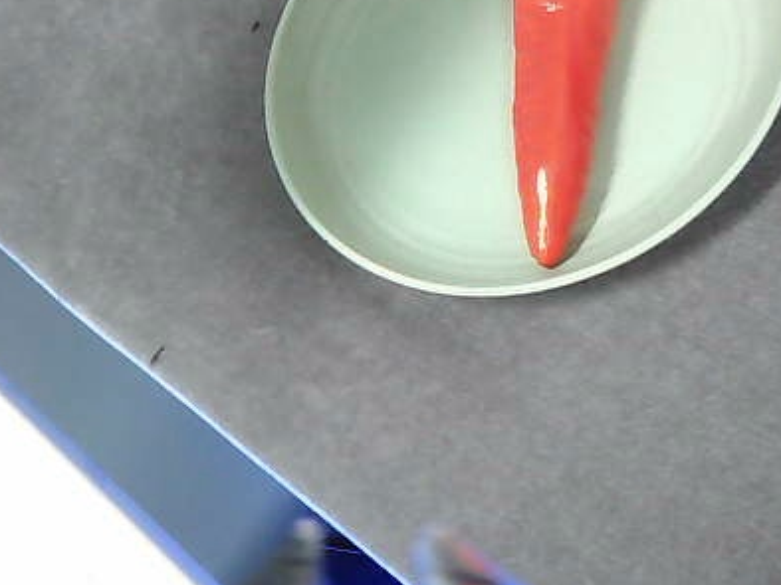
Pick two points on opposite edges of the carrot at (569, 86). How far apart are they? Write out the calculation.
Actual span ≈ 3.1 cm
Endpoints: (516, 83), (601, 88)
Apparent span = √((601 - 516)² + (88 - 83)²) = 85 px
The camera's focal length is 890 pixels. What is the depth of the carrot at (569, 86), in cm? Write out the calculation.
Distance from the camera = focal length · actual span / apparent span = 890 · 3.1 / 85 = 32.5 cm
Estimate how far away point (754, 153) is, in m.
0.321
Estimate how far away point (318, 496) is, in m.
0.342
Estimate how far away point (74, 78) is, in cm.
44.3
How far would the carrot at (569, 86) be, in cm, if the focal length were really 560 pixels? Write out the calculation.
Distance from the camera = focal length · actual span / apparent span = 560 · 3.1 / 85 = 20.4 cm
